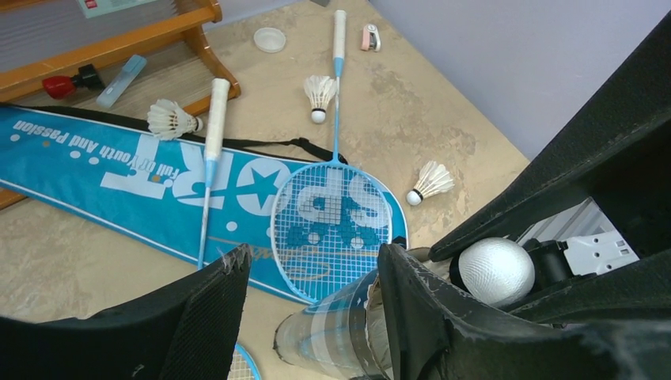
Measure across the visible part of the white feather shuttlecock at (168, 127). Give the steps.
Real span ≈ 6.0 cm
Opposite edges: (161, 139), (182, 109)
Span in the image = √((182 - 161)² + (139 - 109)²) = 37 px
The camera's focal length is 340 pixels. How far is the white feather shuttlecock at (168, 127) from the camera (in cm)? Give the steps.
Depth = focal length · real span / span in the image = 340 · 6.0 / 37 = 55.1 cm
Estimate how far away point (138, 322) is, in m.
0.07
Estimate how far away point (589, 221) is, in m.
0.69
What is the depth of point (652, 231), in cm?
12.9
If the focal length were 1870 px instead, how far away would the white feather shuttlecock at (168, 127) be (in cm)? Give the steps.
Depth = focal length · real span / span in the image = 1870 · 6.0 / 37 = 303.2 cm
